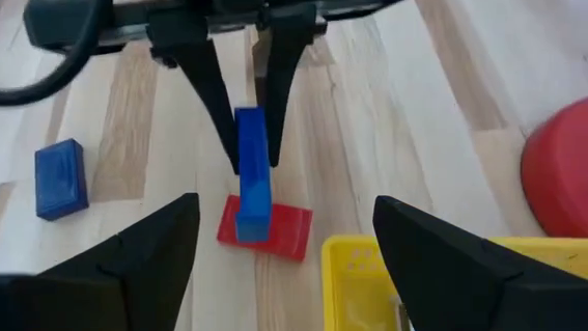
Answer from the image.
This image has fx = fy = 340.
Input: Suppose a half-photo thumbnail must include the blue block at column 61, row 191. Which half, left or right, should it show?
A. left B. right
Output: A. left
Input: If the robot must leave behind whichever item appears nearer the top of the photo, which of the blue block at column 61, row 191 or the red block at column 284, row 244 does it take?
A. the blue block B. the red block
Output: B. the red block
Input: A curtain is lowered over the photo from its top edge. Which of the blue block at column 61, row 191 or the red block at column 284, row 244 gets covered first?
A. the blue block B. the red block
Output: A. the blue block
Input: Sweeping a vertical line from the image's left edge toward its right, would it reach the red block at column 284, row 244 before the blue block at column 61, row 191?
A. yes B. no
Output: B. no
